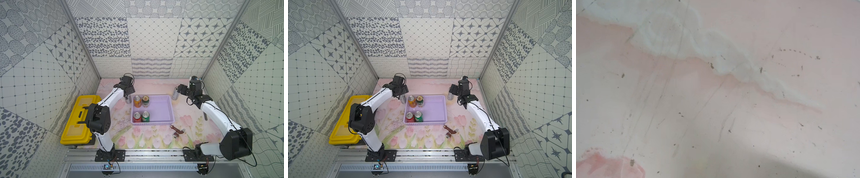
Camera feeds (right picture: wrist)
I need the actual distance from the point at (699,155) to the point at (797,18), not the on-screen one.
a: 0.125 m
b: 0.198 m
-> b
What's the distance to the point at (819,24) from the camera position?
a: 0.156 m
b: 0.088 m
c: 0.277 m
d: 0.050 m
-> c
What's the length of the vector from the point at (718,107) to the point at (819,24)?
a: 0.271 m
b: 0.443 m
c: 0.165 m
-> c
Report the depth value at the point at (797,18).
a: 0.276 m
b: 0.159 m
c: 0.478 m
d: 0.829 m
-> a
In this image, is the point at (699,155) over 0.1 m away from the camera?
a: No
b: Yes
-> b
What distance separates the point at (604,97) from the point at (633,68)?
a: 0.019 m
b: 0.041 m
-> b
